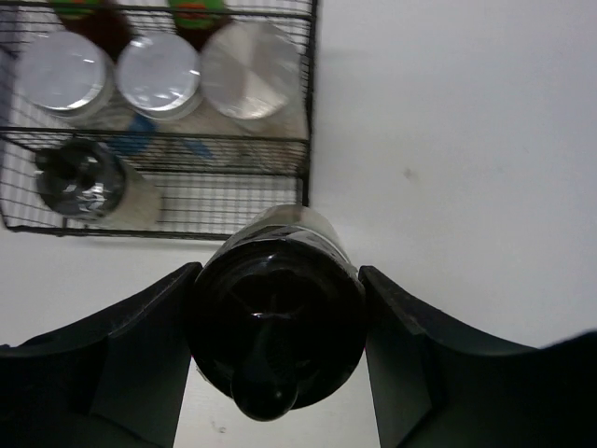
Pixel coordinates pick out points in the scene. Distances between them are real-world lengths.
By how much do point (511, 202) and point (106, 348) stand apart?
458 millimetres

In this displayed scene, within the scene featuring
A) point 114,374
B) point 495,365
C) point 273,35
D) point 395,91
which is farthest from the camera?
point 395,91

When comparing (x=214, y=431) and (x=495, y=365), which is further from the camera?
(x=214, y=431)

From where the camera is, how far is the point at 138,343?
0.292 feet

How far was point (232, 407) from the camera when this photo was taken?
0.401 meters

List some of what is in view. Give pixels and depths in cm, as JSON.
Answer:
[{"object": "held jar", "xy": [278, 345], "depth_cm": 9.7}]

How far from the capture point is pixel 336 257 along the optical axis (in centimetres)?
12.1

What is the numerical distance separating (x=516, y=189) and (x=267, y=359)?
0.433m

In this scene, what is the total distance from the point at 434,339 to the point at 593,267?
466mm

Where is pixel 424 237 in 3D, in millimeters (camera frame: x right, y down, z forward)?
(150, 9, 419)

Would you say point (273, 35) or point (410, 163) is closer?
point (273, 35)

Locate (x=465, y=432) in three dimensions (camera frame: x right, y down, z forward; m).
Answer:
(0.029, 0.034, 0.060)

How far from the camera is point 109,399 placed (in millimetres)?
75

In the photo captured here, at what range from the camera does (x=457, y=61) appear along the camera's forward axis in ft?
1.446

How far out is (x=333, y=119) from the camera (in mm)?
434

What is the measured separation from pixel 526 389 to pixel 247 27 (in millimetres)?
260

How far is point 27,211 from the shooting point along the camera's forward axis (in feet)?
1.399

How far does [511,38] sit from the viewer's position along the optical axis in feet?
1.455
